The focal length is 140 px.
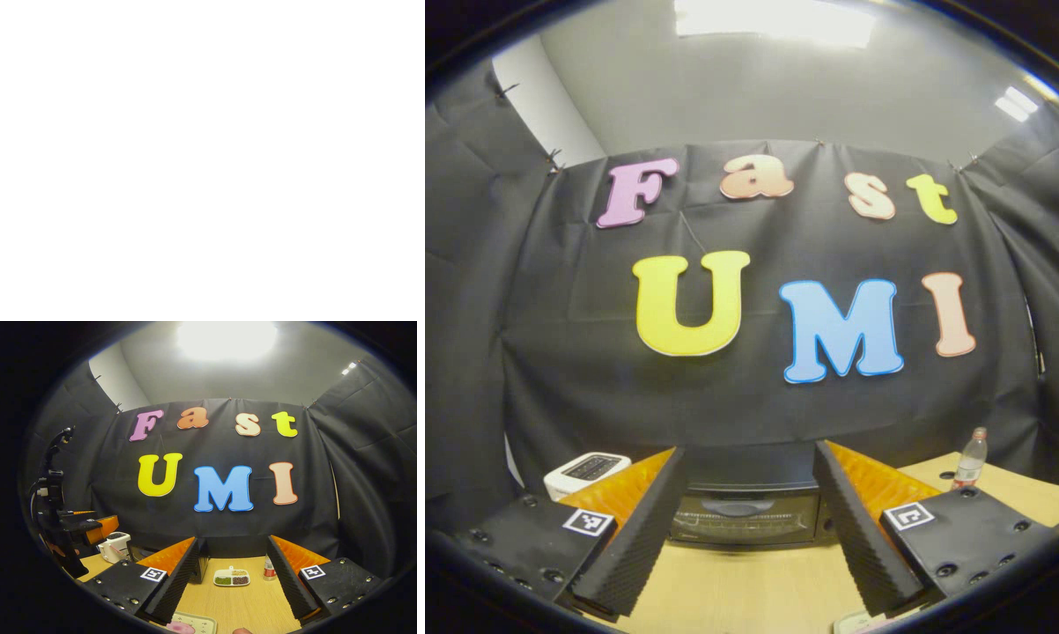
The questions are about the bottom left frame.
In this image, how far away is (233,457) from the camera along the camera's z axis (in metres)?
0.835

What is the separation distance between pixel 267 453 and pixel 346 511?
70.5 centimetres

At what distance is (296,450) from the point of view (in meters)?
0.810

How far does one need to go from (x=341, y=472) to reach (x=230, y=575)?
0.958 metres

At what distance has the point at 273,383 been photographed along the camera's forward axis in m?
1.696

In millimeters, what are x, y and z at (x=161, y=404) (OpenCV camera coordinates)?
(-460, -753, 1078)

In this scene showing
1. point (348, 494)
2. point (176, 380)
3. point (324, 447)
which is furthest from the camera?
point (176, 380)

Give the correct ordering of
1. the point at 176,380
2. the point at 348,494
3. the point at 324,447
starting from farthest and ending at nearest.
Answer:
the point at 176,380
the point at 324,447
the point at 348,494

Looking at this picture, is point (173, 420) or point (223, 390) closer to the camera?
point (173, 420)

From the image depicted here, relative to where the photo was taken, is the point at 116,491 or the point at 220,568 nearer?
the point at 220,568

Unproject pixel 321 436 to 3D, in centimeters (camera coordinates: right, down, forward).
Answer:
(85.4, -37.8, 76.9)

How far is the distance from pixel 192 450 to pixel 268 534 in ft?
2.433

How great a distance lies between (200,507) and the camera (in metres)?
0.765

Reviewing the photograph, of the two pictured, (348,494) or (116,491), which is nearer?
(348,494)

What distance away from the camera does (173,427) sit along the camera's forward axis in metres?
0.952

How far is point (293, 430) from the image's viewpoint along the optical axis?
861 mm

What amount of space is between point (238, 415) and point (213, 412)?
0.194 meters

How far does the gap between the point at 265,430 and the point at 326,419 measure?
543 millimetres

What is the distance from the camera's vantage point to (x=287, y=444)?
829 mm

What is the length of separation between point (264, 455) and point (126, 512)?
1011 millimetres

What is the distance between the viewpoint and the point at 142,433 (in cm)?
96.5

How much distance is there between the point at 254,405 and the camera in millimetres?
970

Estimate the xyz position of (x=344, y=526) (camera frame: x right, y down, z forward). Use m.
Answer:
(0.854, 0.361, 0.512)
